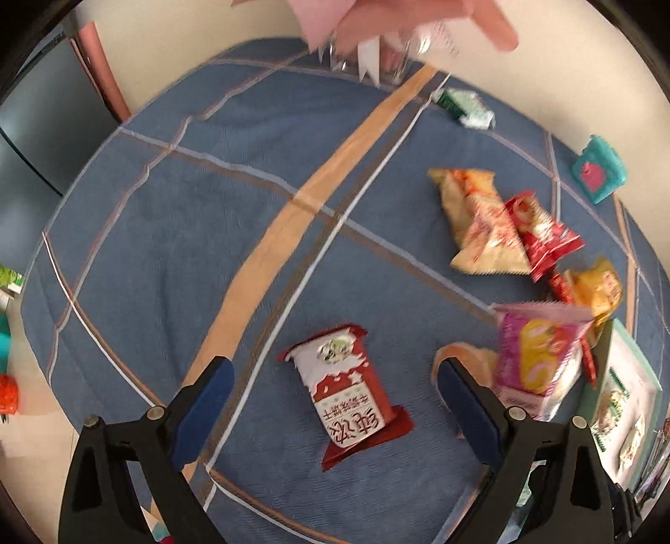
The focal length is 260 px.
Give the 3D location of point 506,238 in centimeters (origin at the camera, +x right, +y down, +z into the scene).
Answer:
(12.2, -3.5, 15.0)

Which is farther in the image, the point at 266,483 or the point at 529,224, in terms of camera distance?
the point at 529,224

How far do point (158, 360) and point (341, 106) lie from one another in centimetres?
30.8

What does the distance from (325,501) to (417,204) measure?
23.5 centimetres

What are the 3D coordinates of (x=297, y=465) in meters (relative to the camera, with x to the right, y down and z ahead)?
(-0.024, 0.115, 0.136)

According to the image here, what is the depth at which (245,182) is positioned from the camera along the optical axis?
0.659 feet

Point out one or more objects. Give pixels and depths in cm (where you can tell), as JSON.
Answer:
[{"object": "beige packet", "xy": [482, 226], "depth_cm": 15.3}, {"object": "small red packet", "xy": [540, 234], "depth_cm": 15.4}, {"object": "red-and-white snack pack", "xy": [350, 396], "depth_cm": 13.2}, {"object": "pink snack bag", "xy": [538, 360], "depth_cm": 9.5}, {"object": "green-rimmed tray", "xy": [620, 347]}, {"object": "desk", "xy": [201, 234], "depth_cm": 18.6}]

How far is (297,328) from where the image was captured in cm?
16.5

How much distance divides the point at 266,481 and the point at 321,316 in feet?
0.401

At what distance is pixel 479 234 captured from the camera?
154mm

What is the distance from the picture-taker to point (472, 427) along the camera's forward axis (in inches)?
2.83

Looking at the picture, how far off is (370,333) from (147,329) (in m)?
0.171

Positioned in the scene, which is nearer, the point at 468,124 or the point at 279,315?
the point at 279,315

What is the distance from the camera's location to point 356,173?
206 millimetres

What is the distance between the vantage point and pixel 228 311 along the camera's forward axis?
0.550 feet

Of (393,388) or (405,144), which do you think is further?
(405,144)

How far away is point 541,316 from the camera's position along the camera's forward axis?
0.337ft

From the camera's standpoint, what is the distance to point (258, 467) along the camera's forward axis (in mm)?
134
